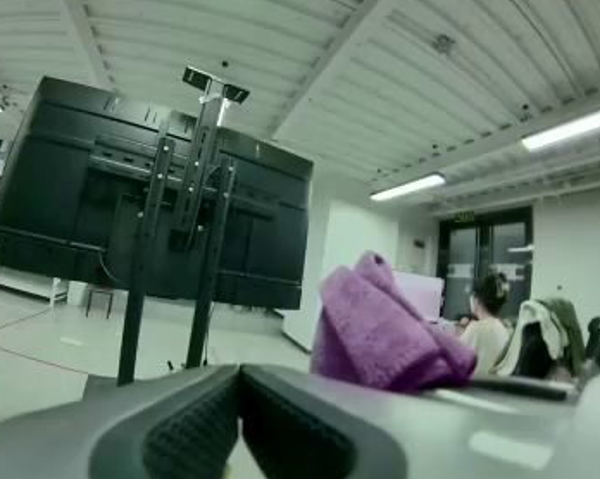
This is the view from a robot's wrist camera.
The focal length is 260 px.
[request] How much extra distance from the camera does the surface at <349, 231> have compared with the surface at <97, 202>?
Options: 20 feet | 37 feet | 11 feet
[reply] 11 feet
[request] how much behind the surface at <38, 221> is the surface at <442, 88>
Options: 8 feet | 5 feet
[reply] 5 feet
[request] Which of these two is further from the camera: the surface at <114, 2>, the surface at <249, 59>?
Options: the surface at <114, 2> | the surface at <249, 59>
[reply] the surface at <249, 59>
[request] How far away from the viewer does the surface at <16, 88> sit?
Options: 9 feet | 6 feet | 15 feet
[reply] 6 feet
